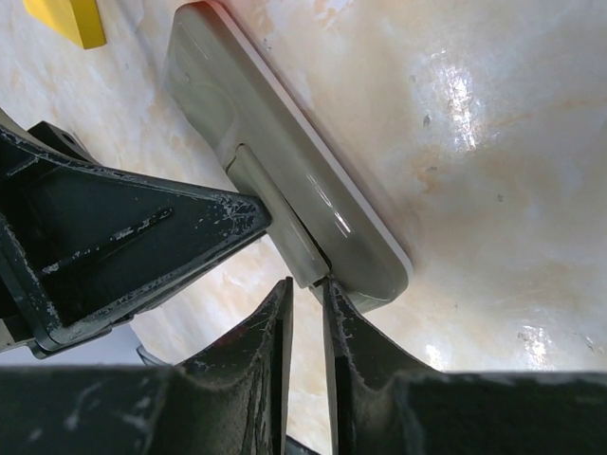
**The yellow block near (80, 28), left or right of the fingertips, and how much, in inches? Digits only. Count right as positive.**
-4.9

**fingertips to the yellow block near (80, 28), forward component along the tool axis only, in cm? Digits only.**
14.5

